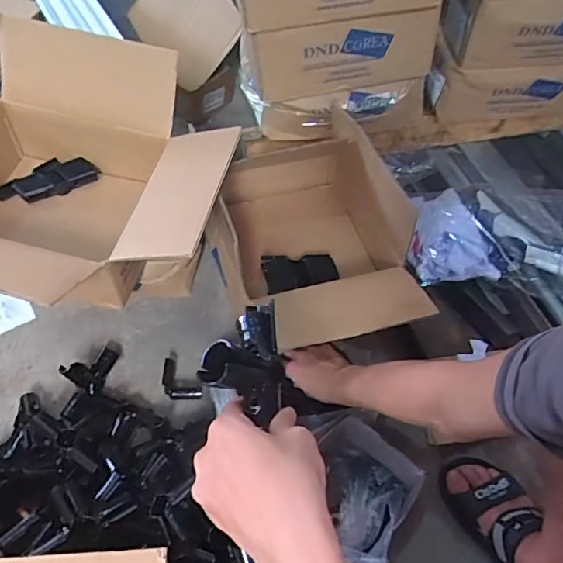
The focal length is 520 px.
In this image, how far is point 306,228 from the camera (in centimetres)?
106.2

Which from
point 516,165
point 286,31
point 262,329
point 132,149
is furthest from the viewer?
point 516,165

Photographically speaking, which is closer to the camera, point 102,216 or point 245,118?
point 102,216

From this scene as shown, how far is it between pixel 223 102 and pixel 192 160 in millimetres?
475

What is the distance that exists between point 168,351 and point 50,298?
34.0 cm

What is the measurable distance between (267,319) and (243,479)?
166 millimetres

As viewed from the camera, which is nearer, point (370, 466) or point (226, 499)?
point (226, 499)

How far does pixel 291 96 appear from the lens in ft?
3.08

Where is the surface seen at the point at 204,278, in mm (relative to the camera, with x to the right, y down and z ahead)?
(-154, -5, 1044)

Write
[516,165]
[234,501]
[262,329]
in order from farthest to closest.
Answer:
[516,165]
[262,329]
[234,501]

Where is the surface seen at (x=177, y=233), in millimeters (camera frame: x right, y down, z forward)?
(-183, -85, 918)

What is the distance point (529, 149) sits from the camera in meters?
1.25

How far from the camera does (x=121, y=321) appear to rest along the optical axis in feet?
3.15

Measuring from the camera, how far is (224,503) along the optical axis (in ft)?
1.14

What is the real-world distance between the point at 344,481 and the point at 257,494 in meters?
0.51

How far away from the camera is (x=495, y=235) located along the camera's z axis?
96.6 cm

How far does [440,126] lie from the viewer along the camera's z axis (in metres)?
1.12

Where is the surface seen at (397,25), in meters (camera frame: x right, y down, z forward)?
(0.188, -0.415, 0.849)

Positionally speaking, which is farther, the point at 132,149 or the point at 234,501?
the point at 132,149

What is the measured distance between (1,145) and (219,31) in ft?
2.13

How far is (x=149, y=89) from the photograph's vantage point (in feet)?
2.75

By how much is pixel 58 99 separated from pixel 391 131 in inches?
24.72

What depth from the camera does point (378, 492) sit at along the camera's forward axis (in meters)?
0.79
